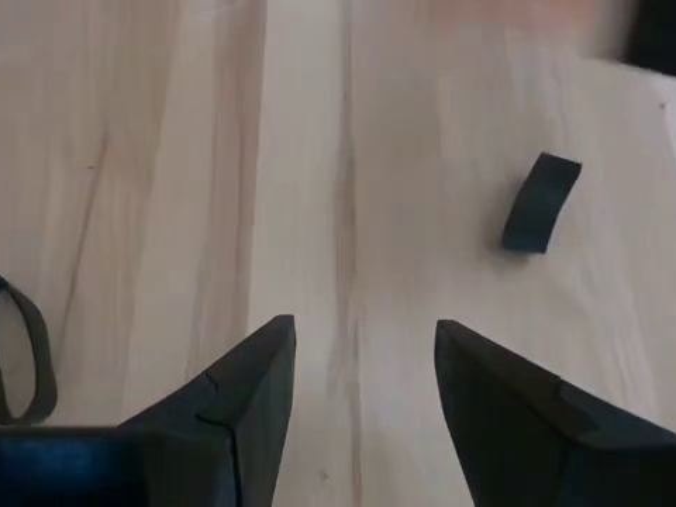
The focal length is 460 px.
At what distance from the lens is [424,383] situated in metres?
0.195

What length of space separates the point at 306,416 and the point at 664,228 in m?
0.211

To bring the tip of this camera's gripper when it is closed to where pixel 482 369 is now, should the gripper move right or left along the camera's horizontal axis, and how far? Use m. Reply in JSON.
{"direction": "right", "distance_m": 0.018}

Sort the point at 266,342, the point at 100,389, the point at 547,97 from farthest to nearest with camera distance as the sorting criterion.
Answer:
the point at 547,97 → the point at 100,389 → the point at 266,342

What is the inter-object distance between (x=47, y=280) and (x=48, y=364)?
3.4 centimetres

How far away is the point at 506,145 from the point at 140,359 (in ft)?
0.681

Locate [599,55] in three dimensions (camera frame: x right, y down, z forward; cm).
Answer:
(16.0, -12.1, 28.1)

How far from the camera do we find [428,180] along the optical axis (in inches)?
9.07

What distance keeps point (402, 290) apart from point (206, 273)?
0.087 meters

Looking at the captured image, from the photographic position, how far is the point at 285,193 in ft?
0.703

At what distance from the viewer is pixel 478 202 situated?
0.231 meters

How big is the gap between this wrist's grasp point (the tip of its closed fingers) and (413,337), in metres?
0.097

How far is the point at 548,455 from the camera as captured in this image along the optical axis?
0.204 ft

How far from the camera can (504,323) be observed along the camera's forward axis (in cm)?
21.1

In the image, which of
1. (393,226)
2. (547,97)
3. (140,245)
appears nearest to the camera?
(140,245)

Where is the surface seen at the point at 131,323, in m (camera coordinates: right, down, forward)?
(-0.084, 0.029, 0.183)

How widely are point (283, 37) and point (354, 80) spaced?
0.149 feet

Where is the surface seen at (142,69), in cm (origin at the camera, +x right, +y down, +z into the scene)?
(-9.7, -9.2, 22.4)

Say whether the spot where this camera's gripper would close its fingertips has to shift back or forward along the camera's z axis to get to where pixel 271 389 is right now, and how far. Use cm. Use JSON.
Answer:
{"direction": "back", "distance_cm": 3.4}

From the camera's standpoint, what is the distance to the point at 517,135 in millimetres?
250

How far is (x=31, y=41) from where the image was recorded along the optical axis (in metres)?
0.219

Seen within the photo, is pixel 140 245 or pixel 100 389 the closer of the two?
pixel 100 389

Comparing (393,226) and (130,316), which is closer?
(130,316)

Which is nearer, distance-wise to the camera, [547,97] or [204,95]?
[204,95]

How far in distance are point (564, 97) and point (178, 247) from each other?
229 millimetres

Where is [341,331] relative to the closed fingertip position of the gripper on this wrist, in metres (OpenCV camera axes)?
(-0.006, 0.015, 0.088)

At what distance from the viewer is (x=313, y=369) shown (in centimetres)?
18.9
